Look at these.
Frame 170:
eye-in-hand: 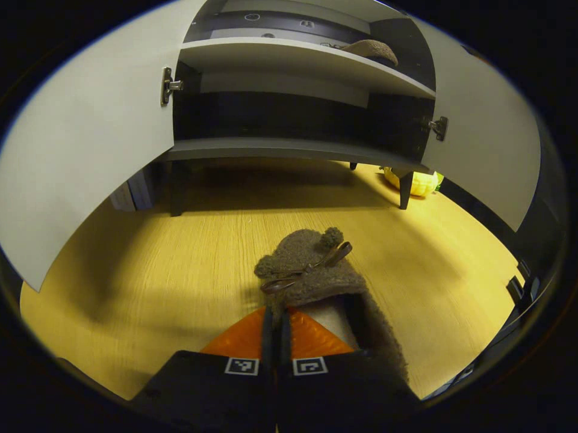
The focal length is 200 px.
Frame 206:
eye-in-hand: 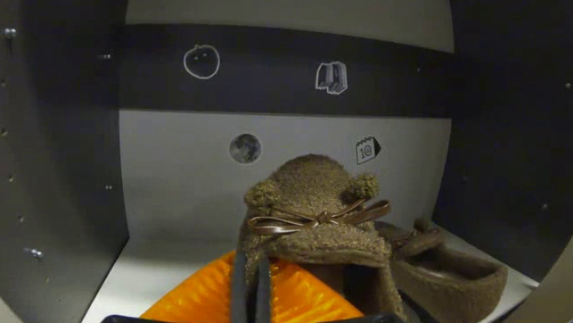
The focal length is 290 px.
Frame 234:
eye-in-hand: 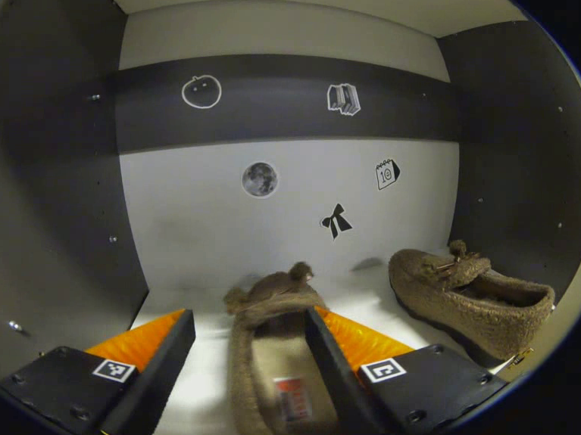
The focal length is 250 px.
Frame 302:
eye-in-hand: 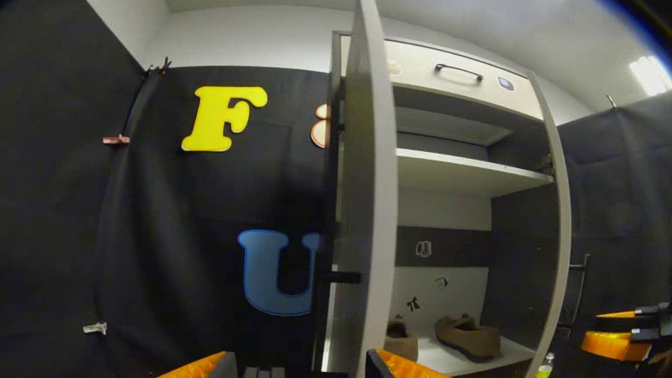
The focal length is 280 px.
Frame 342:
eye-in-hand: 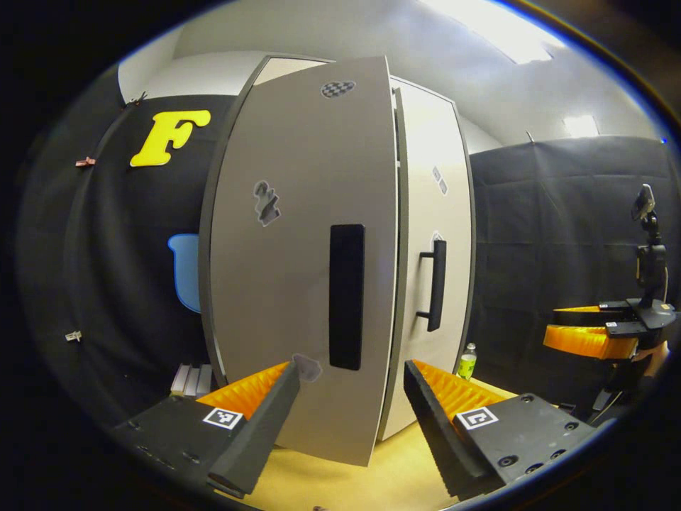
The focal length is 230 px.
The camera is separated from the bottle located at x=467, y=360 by 26.0 inches.
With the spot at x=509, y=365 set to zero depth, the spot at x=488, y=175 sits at 9.4 inches.
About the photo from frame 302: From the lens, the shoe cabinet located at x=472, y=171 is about 20.7 inches away.
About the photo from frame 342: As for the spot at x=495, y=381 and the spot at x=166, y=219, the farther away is the spot at x=495, y=381.
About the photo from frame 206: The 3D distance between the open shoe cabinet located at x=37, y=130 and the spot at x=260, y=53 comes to 10.5 inches.
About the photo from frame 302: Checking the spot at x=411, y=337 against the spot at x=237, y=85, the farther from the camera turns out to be the spot at x=237, y=85.
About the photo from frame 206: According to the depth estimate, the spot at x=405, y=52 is 14.1 inches from the camera.
